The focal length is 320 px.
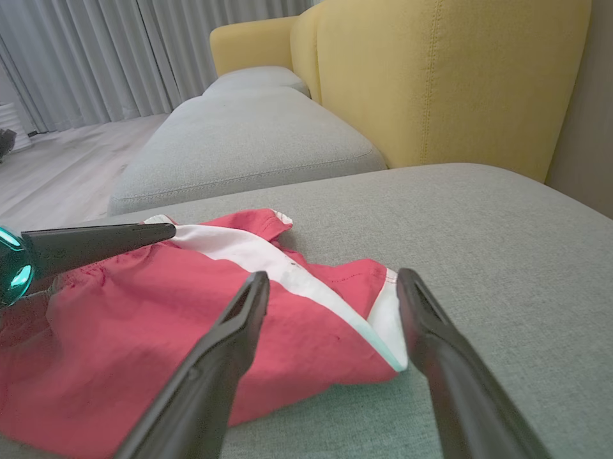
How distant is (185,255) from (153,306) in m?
0.041

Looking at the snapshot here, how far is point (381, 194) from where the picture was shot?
0.366 metres

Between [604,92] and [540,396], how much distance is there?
23.62 inches

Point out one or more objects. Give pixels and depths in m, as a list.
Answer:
- garment (143, 319): 0.176 m

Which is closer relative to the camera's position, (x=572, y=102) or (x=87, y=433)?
(x=87, y=433)

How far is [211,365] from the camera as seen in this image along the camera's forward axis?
7.1cm

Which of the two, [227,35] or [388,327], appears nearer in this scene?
[388,327]

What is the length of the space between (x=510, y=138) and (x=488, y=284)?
0.467 meters

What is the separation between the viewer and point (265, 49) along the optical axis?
8.377ft

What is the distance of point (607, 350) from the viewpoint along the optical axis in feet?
0.533

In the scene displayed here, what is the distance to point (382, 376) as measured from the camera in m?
0.150

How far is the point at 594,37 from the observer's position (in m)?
0.492

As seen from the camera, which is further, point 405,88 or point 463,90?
point 405,88

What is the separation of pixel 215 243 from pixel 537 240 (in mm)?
266

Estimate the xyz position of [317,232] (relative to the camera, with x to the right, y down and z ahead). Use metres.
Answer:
(0.010, 0.003, 0.297)

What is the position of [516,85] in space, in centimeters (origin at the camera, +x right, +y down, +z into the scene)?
(35.2, -24.3, 51.6)

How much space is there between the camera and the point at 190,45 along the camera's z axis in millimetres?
3212

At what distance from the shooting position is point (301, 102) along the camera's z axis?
104.5 cm
